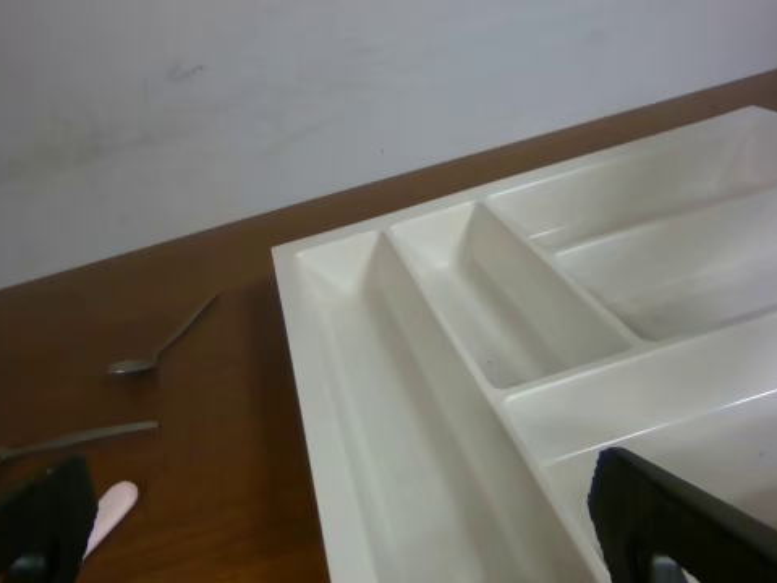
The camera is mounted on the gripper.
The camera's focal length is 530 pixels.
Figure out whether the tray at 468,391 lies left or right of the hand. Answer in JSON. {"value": "right"}
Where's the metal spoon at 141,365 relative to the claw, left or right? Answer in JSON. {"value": "left"}
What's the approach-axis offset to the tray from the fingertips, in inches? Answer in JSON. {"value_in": 6.0}
